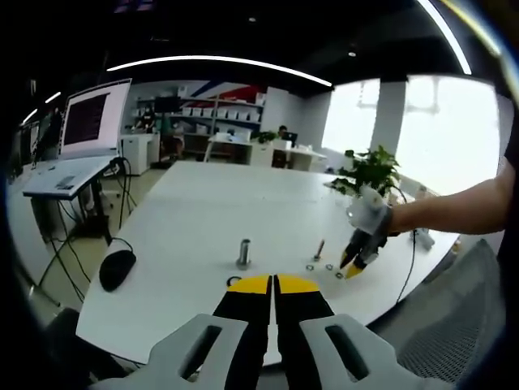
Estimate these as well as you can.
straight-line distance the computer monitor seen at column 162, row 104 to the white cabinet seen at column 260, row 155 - 106.7 in.
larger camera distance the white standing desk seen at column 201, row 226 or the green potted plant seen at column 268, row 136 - The green potted plant.
